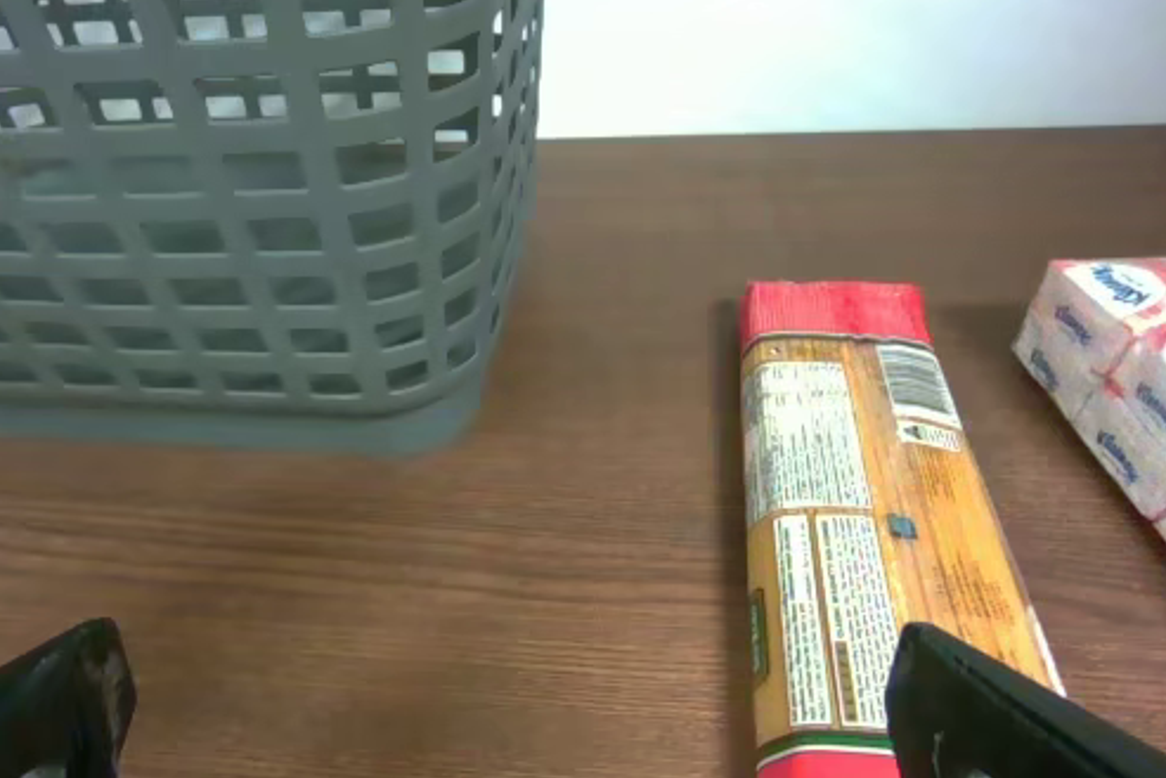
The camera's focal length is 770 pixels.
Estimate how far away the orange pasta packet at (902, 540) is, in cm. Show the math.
Real span ≈ 8.5 cm
Opposite edges: (746, 547), (1004, 536)
Apparent span = √((1004 − 746)² + (547 − 536)²) = 258 px
Distance from the camera = focal length × real span ÷ apparent span = 770 × 8.5 ÷ 258 = 25.4 cm
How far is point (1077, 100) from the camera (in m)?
0.545
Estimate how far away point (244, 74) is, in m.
0.207
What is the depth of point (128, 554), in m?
0.308
